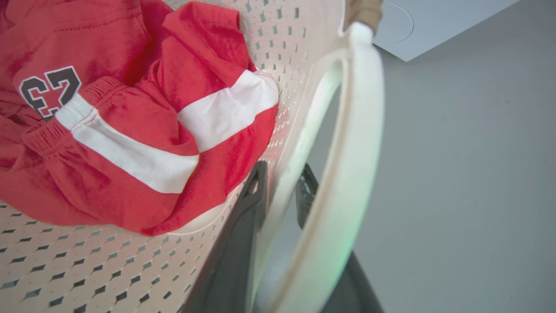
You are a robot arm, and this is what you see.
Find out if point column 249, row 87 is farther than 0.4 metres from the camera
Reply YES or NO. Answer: NO.
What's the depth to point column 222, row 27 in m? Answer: 0.188 metres.
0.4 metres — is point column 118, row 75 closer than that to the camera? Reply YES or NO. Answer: YES.
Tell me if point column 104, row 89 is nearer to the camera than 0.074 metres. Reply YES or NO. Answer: NO.
